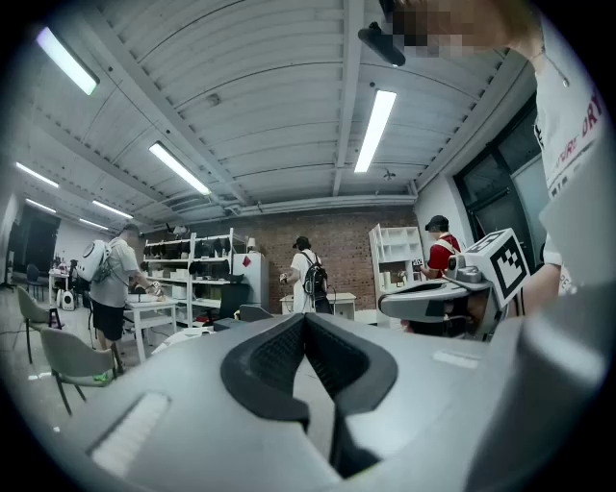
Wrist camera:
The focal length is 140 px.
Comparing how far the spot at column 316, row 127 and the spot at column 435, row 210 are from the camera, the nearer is the spot at column 316, row 127.
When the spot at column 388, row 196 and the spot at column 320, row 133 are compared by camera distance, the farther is the spot at column 388, row 196.
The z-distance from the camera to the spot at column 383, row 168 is 2.46 m.
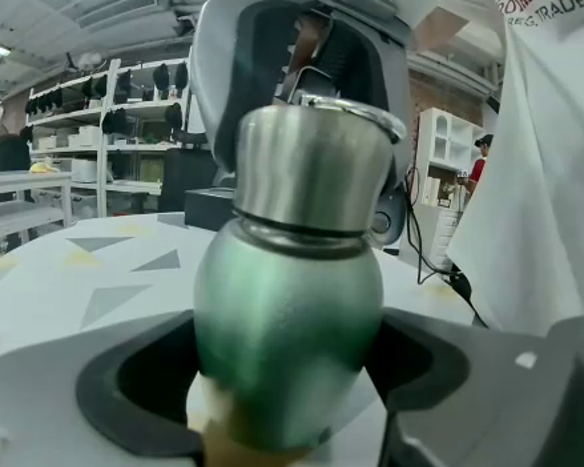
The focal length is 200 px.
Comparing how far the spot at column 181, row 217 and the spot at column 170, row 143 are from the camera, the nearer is the spot at column 181, row 217.
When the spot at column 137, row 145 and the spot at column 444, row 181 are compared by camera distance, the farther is the spot at column 444, row 181.
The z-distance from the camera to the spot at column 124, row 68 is 1.32 m.
